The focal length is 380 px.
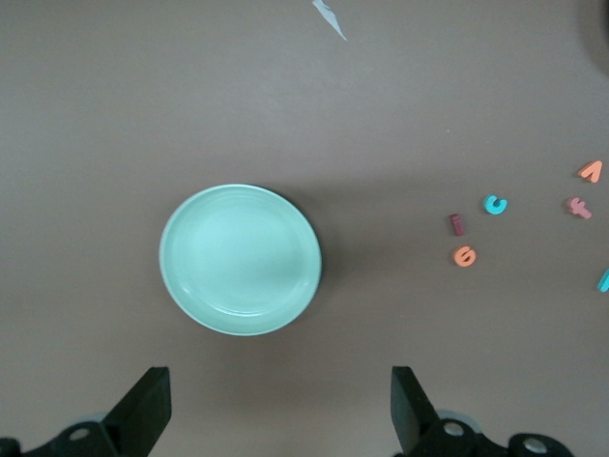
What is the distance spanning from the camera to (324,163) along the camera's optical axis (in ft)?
1.49

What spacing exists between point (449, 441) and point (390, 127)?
1.288 ft

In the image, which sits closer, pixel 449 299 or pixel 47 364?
pixel 449 299

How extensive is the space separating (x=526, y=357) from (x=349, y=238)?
0.30 m

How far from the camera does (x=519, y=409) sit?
535 mm

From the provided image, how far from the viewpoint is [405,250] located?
48.0cm

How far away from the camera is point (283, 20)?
417 millimetres

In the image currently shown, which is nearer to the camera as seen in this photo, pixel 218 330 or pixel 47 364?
pixel 218 330

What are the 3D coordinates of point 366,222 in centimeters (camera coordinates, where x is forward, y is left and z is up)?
(47.2, -7.8, 0.7)

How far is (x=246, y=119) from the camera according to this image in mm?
444

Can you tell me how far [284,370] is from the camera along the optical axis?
525 millimetres

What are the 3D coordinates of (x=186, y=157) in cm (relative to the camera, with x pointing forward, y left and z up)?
(45.6, 14.4, 8.6)

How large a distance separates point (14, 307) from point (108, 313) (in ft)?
0.42

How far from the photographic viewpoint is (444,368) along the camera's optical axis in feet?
1.71

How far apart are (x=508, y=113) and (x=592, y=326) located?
0.31 metres

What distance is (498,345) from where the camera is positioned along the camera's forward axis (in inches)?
20.08

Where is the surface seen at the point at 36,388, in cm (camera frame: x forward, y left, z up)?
(53.9, 39.1, -23.4)

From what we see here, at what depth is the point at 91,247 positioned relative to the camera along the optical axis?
0.48 metres

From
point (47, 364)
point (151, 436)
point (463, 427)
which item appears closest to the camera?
point (463, 427)

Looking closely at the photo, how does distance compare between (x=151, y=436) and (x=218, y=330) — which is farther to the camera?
(x=218, y=330)

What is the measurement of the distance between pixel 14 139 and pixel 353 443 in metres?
0.61

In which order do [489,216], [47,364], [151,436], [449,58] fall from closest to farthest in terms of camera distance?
1. [151,436]
2. [449,58]
3. [489,216]
4. [47,364]

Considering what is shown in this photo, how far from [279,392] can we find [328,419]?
0.08 meters
